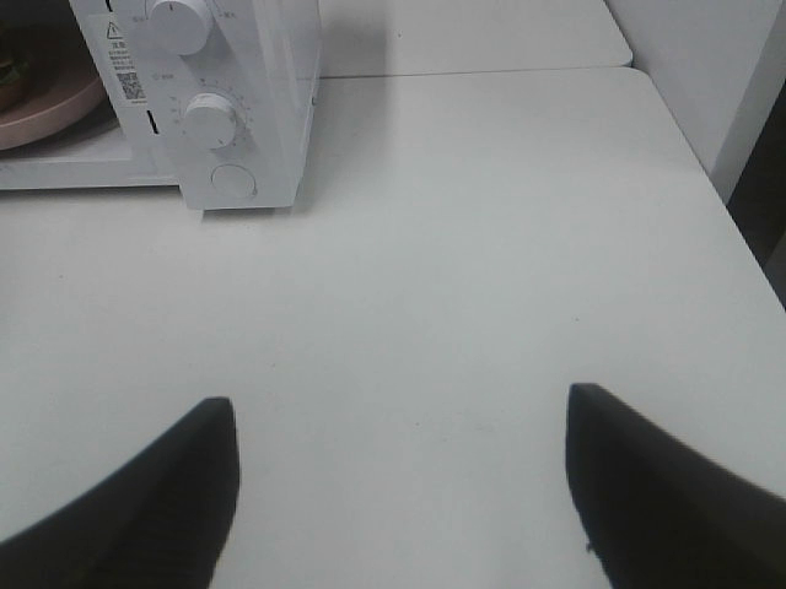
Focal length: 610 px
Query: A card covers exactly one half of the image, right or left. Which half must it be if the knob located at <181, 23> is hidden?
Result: left
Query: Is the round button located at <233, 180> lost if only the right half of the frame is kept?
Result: yes
